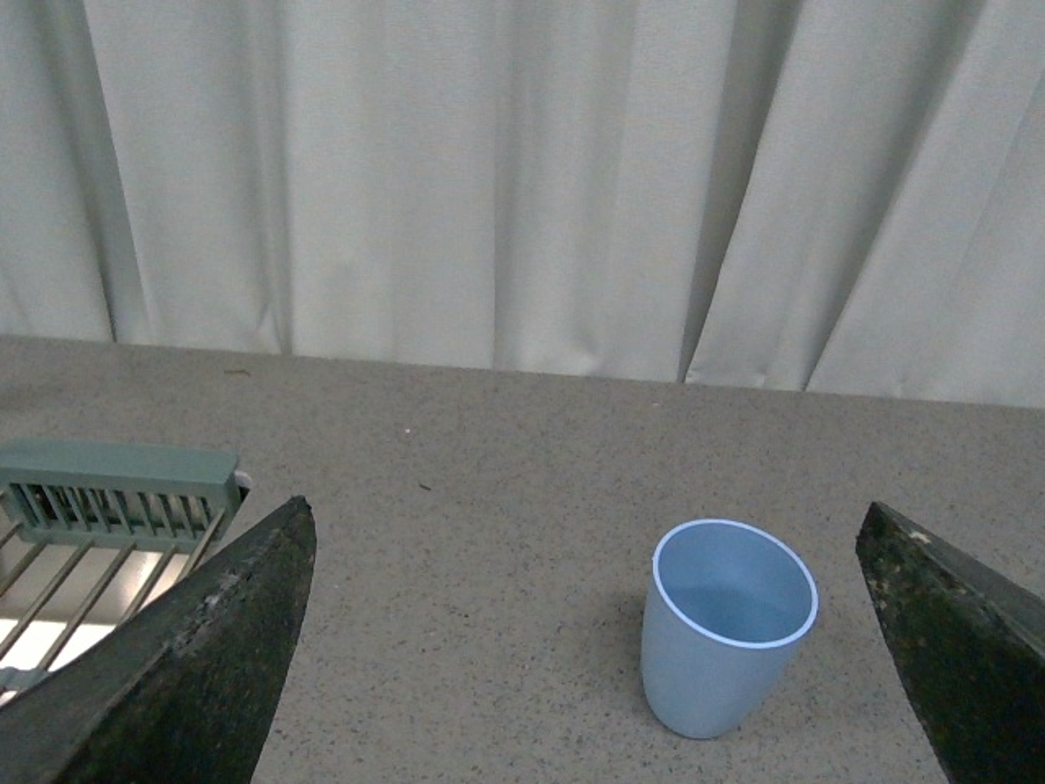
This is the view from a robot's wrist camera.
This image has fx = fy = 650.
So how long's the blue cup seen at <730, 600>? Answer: 11.3 cm.
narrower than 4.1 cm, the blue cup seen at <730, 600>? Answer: No.
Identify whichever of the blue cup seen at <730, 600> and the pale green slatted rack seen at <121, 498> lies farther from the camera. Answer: The pale green slatted rack.
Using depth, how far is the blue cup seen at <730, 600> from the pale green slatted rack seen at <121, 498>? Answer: 43.1 cm.
